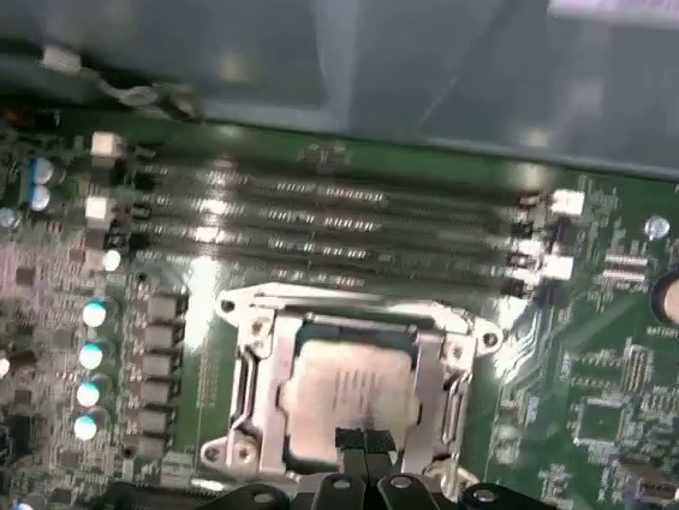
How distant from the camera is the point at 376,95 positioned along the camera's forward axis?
0.389ft

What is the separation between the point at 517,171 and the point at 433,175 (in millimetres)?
29

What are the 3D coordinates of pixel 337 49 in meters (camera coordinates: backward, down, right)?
(-0.096, -0.041, 0.000)

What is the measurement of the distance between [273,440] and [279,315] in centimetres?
4.5

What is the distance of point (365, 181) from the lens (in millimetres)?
167

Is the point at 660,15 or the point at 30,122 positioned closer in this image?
the point at 660,15

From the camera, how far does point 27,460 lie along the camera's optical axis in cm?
17.6

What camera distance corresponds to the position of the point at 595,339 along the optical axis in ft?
0.56

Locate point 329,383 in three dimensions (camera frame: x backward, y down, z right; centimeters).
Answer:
(-16.5, 4.5, -0.3)

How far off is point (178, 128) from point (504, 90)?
11.3 cm

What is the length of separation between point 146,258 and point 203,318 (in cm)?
3.0

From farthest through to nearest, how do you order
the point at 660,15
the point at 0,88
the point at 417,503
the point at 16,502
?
the point at 16,502, the point at 0,88, the point at 417,503, the point at 660,15

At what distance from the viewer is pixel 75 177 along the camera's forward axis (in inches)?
6.69

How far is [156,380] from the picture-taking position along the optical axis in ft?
0.56

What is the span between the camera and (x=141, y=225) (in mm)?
166

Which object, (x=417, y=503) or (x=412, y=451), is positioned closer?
(x=417, y=503)

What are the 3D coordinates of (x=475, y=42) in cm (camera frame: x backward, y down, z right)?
(-8.1, -3.6, 2.3)

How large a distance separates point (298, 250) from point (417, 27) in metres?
0.10

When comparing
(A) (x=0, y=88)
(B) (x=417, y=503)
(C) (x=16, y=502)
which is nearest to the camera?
(B) (x=417, y=503)

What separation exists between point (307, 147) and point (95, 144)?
0.07 metres

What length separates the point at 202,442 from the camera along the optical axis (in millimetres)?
175

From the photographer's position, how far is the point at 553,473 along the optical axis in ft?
0.57

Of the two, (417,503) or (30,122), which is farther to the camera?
(30,122)
